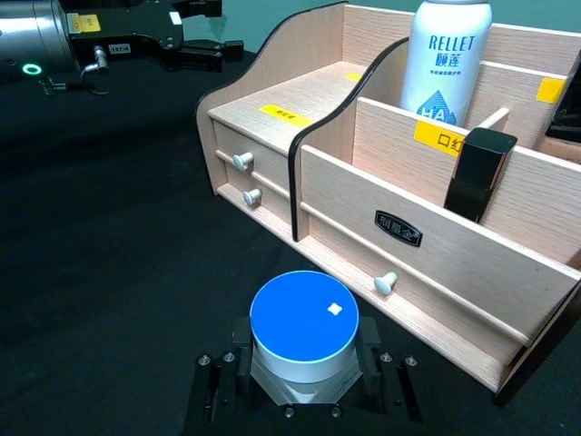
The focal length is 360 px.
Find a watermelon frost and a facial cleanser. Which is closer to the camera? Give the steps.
Watermelon frost: at (305, 329), depth ≈ 14.9 cm
Facial cleanser: at (448, 54), depth ≈ 20.2 cm
Compare the depths: 14.9 < 20.2
Closer: watermelon frost
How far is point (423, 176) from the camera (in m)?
0.24
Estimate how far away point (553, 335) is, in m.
0.14
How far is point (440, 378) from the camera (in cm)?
20.3
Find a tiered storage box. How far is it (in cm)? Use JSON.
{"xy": [319, 101], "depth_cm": 30.4}
